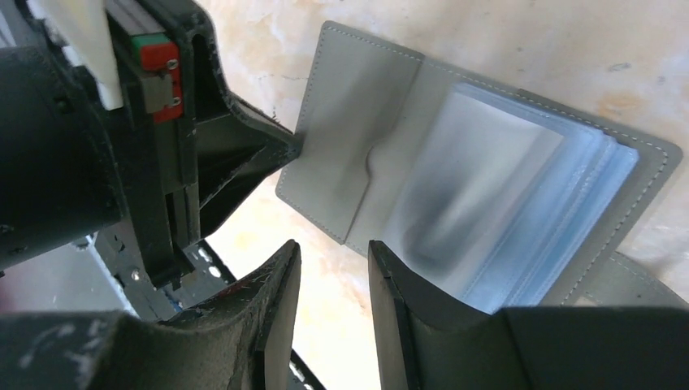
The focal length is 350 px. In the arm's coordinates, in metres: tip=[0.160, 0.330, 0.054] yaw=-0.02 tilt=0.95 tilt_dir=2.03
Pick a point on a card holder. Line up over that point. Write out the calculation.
Card holder: pixel (379, 88)
Going straight down, the gripper lands at: (380, 232)
Error right in the picture ≈ 0.001 m
Error up in the picture ≈ 0.073 m
Picture right, in the arm's axes = (cos(yaw), sin(yaw)) = (cos(-0.02), sin(-0.02)) = (1.000, -0.020)
Picture up, in the arm's axes = (-sin(yaw), cos(yaw)) = (0.020, 1.000)
Move = error right × picture right + error up × picture up = 0.001 × (1.000, -0.020) + 0.073 × (0.020, 1.000) = (0.002, 0.073) m
New position = tip + move = (0.160, 0.330) + (0.002, 0.073) = (0.162, 0.403) m
Length of the move = √(0.002² + 0.073²) = 0.073 m
Already lined up (within 0.02 m)? 0.073 ≥ 0.02, so no
